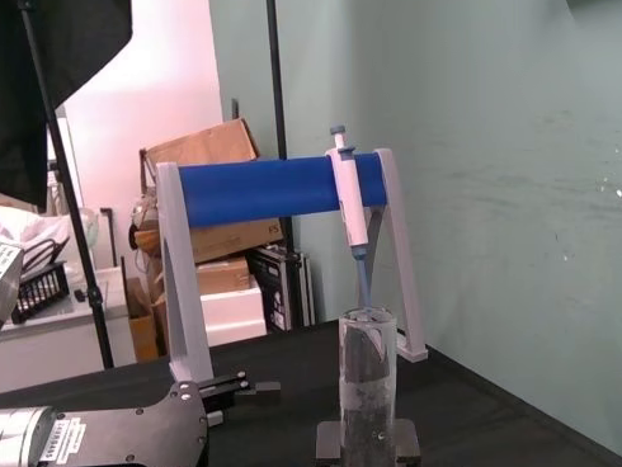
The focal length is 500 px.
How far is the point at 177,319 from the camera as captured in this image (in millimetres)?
594

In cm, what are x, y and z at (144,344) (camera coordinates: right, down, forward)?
(-70.5, 47.3, 212.7)

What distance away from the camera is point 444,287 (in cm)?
109.4

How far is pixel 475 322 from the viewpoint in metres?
1.02

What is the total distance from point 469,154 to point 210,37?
2.00 m

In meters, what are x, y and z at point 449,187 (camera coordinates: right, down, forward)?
(0.290, -0.096, 1.033)

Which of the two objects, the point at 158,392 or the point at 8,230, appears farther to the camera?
the point at 8,230

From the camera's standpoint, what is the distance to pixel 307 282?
1.78 metres

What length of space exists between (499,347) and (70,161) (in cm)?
218.2

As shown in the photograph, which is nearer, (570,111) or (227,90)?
(570,111)

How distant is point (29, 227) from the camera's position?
129.2 cm

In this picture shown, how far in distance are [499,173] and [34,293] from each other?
1.05m

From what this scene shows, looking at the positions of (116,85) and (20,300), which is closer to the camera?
(20,300)

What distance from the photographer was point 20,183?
1075 mm

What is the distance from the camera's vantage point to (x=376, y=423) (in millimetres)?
149

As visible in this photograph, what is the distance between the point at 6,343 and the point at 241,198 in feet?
2.71

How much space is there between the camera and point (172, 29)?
2.53m
